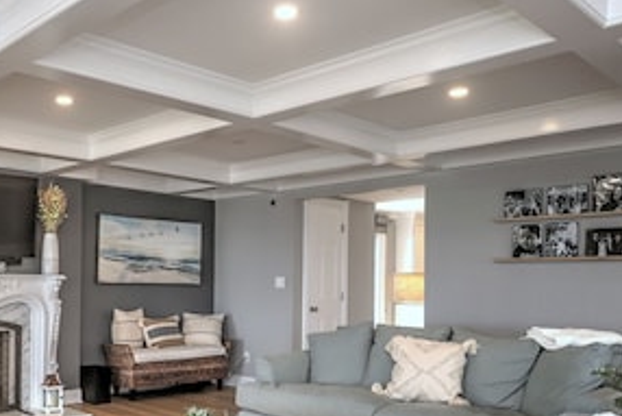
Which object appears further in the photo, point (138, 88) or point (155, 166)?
point (155, 166)

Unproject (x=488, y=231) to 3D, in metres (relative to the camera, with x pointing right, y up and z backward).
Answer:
(1.50, -0.24, -6.14)

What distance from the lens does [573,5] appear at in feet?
9.26

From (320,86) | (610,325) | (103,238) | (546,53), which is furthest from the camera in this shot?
(103,238)

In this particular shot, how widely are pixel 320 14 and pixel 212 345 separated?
497 centimetres

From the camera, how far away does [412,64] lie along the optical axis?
3672mm

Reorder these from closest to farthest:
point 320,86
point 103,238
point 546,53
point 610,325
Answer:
point 546,53 → point 320,86 → point 610,325 → point 103,238

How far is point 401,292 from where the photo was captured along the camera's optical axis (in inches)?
295

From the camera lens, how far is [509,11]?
3324 millimetres

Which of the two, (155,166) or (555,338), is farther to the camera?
(155,166)

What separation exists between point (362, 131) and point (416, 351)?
6.03ft

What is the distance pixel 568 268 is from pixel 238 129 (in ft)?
9.39

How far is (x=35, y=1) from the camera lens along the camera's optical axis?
8.85ft

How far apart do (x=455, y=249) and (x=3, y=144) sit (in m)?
4.03

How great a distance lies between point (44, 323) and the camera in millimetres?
5877

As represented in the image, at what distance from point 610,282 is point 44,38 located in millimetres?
4537

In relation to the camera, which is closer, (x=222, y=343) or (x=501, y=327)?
(x=501, y=327)

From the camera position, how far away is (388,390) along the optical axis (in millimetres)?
4294

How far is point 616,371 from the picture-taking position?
3.20 m

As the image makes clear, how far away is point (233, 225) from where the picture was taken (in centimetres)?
816

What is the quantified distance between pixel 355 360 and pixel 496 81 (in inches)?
79.3

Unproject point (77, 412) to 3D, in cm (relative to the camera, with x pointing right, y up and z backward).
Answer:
(-218, -190, -573)

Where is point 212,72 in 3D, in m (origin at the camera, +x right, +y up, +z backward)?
(-0.60, 0.79, -3.97)
